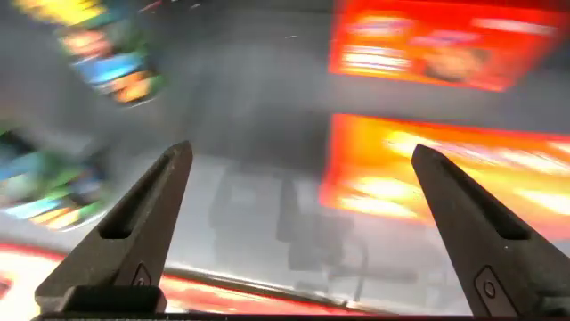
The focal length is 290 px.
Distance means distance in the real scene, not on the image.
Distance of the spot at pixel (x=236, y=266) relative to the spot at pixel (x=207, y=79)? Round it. 25 centimetres.
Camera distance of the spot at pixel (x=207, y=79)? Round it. 39 centimetres.
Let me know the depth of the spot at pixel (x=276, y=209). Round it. 30 centimetres.
